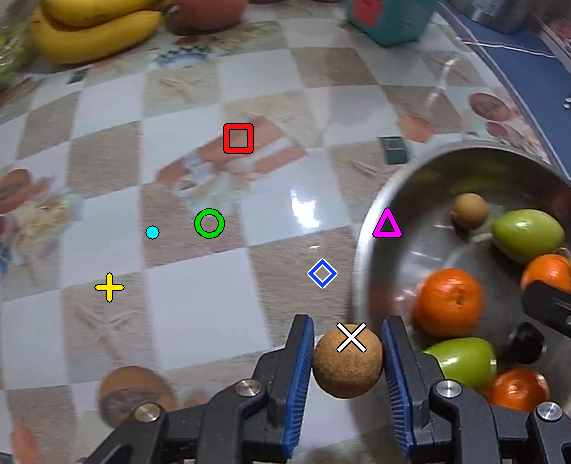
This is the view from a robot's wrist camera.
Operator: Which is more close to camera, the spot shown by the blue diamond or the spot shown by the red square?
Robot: The spot shown by the blue diamond, I think.
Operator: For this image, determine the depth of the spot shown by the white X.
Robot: It's 4.1 inches away.
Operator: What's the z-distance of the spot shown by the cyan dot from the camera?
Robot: I'd say 8.2 inches.
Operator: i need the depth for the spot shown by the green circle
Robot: 8.3 inches from the camera.
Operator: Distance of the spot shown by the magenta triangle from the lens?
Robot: Maybe 7.3 inches.
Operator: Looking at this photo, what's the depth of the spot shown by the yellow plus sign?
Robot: Somewhere near 7.5 inches.
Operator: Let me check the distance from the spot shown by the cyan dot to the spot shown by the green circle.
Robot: approx 1.6 inches
